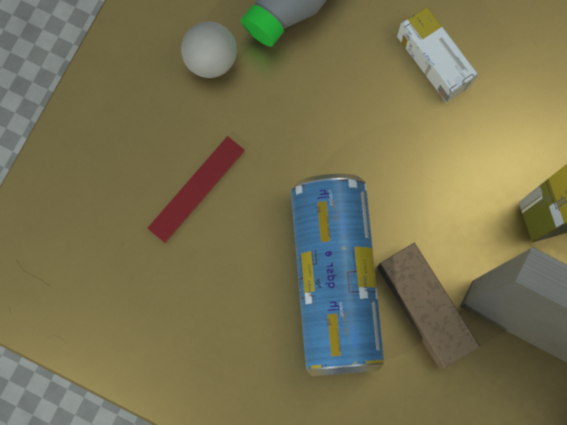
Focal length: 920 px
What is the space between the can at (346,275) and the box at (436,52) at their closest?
Approximately 3.6 inches.

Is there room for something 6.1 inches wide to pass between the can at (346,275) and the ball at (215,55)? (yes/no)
No.

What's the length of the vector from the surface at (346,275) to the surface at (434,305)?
Approximately 2.7 inches.

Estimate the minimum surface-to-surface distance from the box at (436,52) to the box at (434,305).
Approximately 4.4 inches.

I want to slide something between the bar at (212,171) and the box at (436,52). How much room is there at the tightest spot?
Approximately 5.7 inches.

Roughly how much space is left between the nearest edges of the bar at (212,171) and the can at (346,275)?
Approximately 2.0 inches.

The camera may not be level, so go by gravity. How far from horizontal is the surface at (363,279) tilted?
Approximately 39°.

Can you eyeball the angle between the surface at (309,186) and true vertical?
Approximately 57°.

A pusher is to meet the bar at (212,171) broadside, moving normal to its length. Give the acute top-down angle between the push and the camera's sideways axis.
Approximately 43°.

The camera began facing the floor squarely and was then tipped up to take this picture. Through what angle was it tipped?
Approximately 10°.

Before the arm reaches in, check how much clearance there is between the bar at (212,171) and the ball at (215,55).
Approximately 1.7 inches.

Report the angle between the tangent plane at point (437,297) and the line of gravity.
Approximately 90°.

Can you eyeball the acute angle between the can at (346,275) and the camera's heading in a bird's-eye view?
Approximately 1°.

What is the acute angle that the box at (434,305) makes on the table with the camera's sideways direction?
Approximately 59°.

